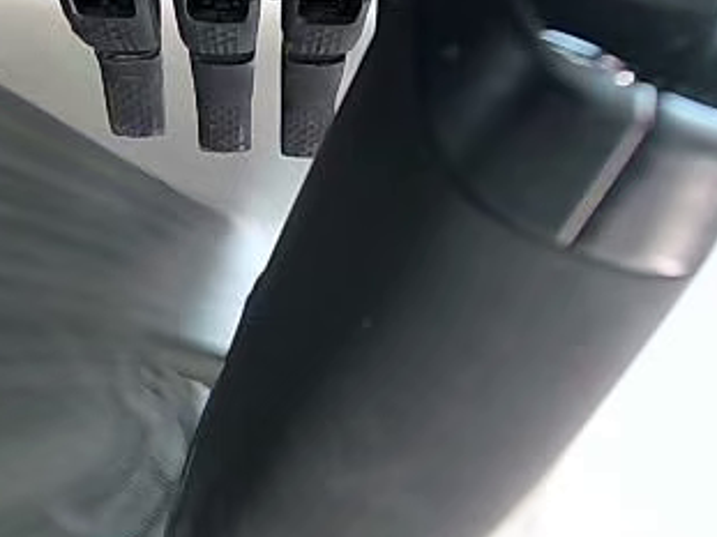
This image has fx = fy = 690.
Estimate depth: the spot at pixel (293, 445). about 0.063 metres
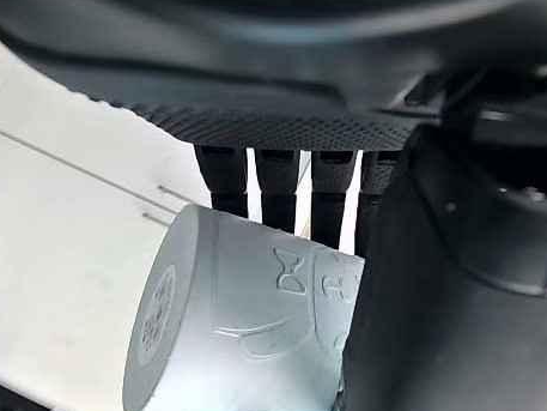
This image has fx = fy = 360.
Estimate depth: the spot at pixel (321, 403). about 0.096 metres
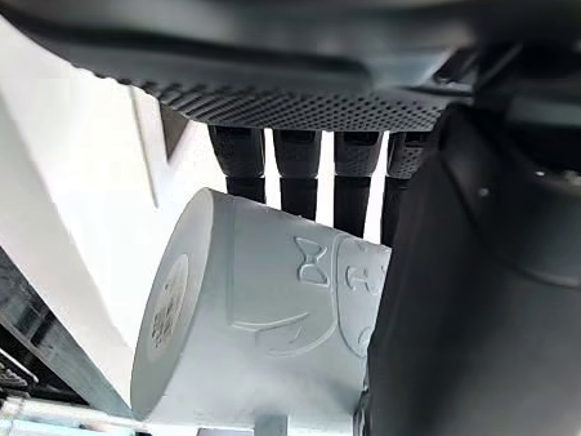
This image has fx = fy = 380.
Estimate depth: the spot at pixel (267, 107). about 0.081 metres
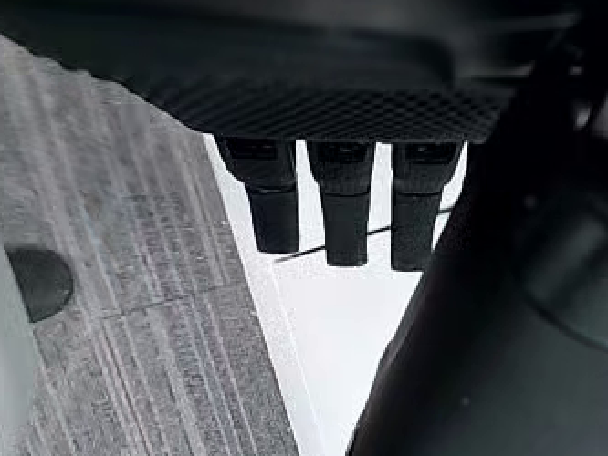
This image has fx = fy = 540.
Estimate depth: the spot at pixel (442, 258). about 0.051 metres
